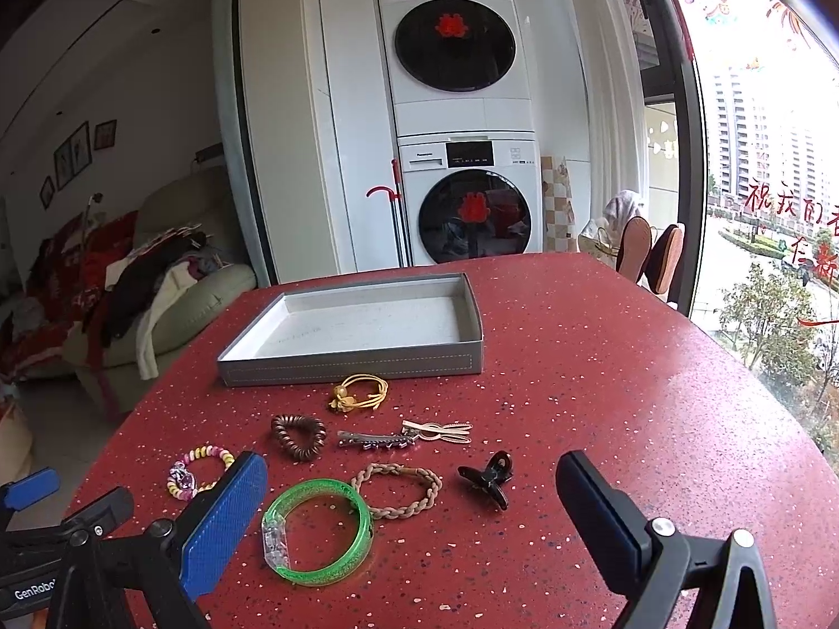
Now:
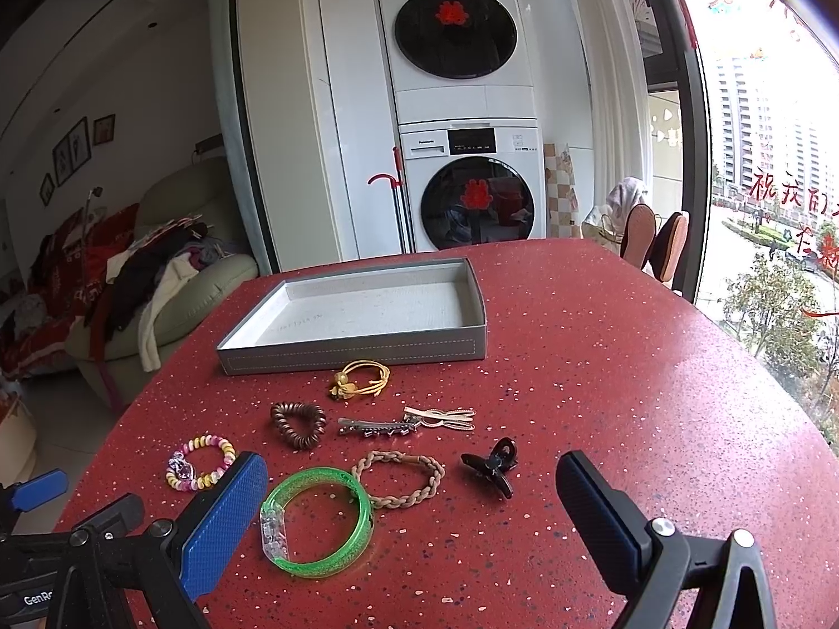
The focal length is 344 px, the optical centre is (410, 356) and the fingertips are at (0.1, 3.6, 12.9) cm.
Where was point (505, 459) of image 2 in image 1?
[501, 471]
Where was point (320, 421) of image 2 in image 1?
[320, 433]
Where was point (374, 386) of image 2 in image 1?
[373, 399]
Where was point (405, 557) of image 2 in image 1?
[403, 566]
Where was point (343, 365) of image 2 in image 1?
[342, 378]
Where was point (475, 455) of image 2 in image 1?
[471, 468]
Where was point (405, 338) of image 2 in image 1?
[403, 352]
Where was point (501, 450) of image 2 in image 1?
[497, 462]
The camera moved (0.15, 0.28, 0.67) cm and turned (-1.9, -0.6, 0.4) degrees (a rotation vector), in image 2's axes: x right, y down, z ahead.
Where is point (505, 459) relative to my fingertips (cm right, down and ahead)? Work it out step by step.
Match in image 1: (501, 471)
Lens distortion: small
With the camera's turn undone = (501, 471) rotated by (1.9, 0.6, -0.4) degrees = (505, 458)
Parallax in y = 458 − 459 = -1 px, too small to triangulate
Estimated depth ≈ 20.1 cm
Right of the camera ≈ 5.9 cm
Down from the camera ≈ 6.4 cm
Offset = (right, down, depth) − fingertips = (5.9, 6.4, 20.1) − (0.1, 3.6, 12.9) = (5.8, 2.8, 7.2) cm
Between the fingers? no
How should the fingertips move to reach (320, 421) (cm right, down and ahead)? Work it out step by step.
Match in image 1: (320, 433)
Lens distortion: small
With the camera's turn undone = (320, 433) rotated by (1.9, 0.6, -0.4) degrees = (325, 422)
Parallax in x = 325 − 320 = 5 px, too small to triangulate
Estimated depth ≈ 24.9 cm
Right of the camera ≈ -6.7 cm
Down from the camera ≈ 4.8 cm
Offset = (right, down, depth) − fingertips = (-6.7, 4.8, 24.9) − (0.1, 3.6, 12.9) = (-6.8, 1.2, 12.0) cm
Between the fingers? no
